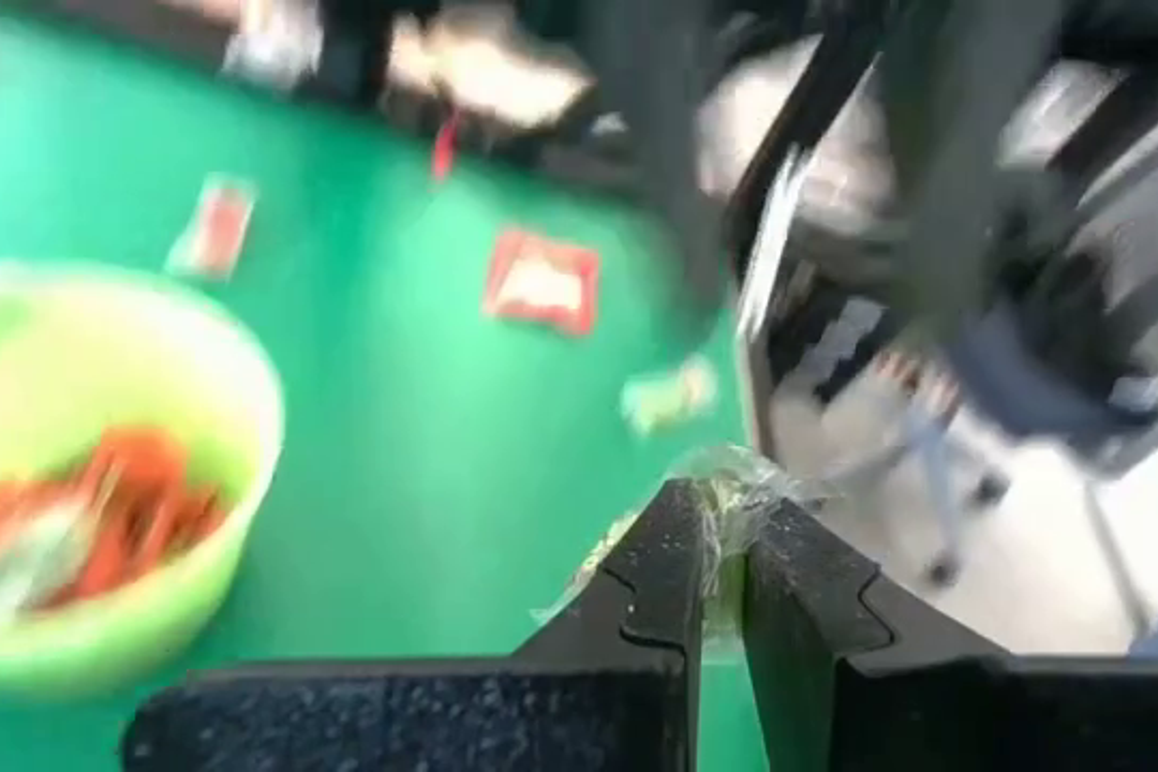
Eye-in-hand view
Is the breadth of the red packet at (543,277) smaller than 60 mm?
(1) No
(2) Yes
Answer: (1) No
dist the lime-green bowl at (104,350) to the red packet at (543,277)?
(1) 302 mm
(2) 200 mm
Answer: (1) 302 mm
Between the lime-green bowl at (104,350) and the red packet at (543,277), what's closest to the camera?
(1) the red packet
(2) the lime-green bowl
Answer: (2) the lime-green bowl
